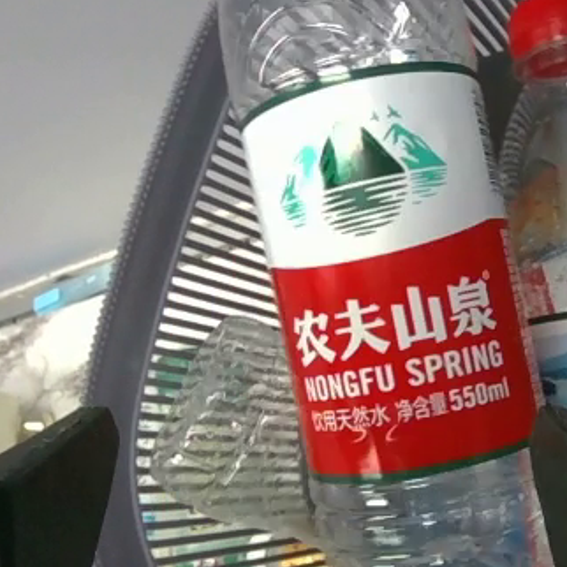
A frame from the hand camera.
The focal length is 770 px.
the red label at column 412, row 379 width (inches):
2.2
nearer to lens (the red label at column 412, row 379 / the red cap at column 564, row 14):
red label
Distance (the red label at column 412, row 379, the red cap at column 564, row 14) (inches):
5.1
